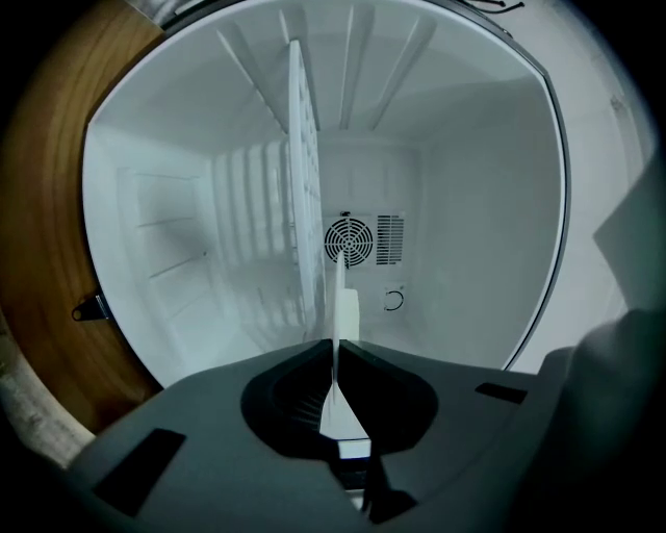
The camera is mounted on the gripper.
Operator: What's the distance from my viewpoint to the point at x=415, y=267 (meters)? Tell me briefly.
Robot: About 0.292 meters.
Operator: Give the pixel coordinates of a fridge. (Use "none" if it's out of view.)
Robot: x=467, y=209
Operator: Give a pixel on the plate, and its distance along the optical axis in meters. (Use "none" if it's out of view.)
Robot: none
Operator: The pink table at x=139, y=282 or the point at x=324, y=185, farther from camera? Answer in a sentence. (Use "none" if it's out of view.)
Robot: none
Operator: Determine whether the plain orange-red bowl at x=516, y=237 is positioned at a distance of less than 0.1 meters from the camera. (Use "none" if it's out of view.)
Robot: none
